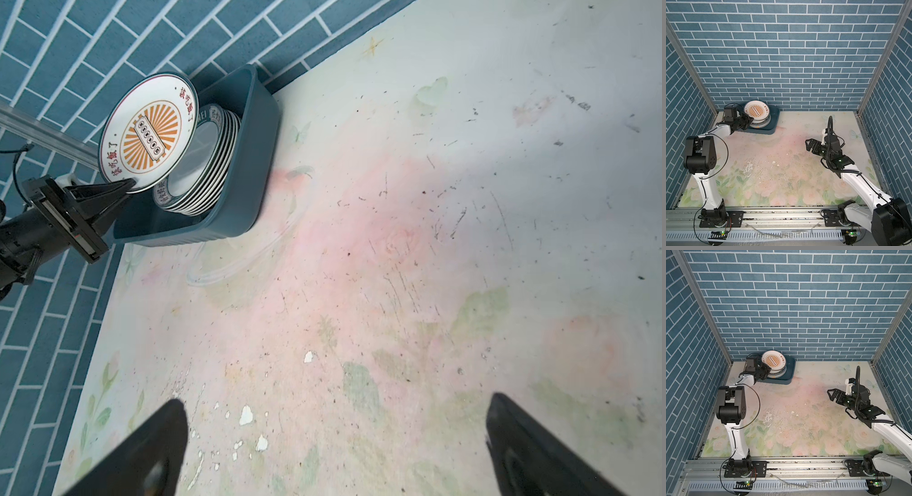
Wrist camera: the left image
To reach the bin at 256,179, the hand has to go left.
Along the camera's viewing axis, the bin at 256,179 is 424 millimetres out.
